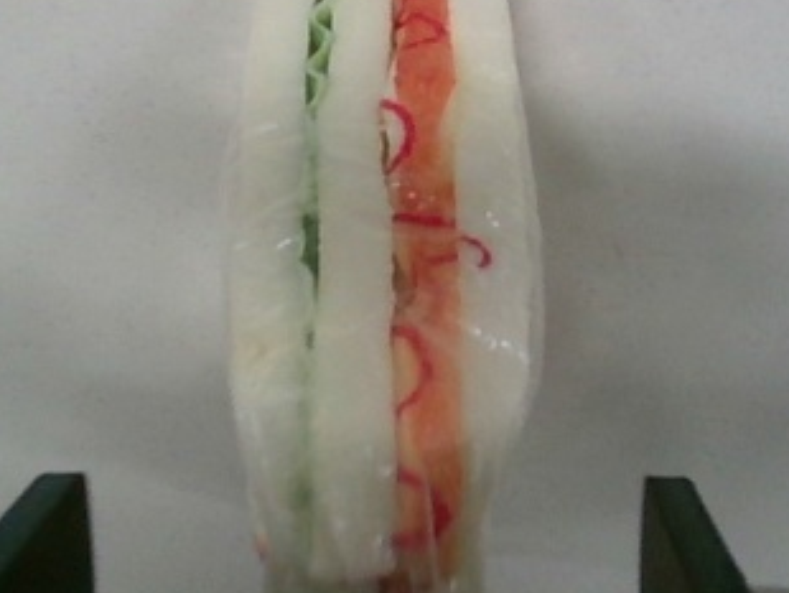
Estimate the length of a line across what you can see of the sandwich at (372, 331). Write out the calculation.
Actual span: about 5.1 cm
Endpoints: (231, 335), (544, 328)
Span in the image = sqrt((544 - 231)^2 + (335 - 328)^2) = 313 px
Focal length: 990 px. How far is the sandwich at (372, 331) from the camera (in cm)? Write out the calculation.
Distance from the camera = focal length * actual span / span in the image = 990 * 5.1 / 313 = 16.1 cm
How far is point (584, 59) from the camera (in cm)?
22.4
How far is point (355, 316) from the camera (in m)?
0.157
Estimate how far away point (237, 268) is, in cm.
16.4
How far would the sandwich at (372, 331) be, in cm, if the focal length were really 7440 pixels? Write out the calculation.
Distance from the camera = focal length * actual span / span in the image = 7440 * 5.1 / 313 = 121.2 cm
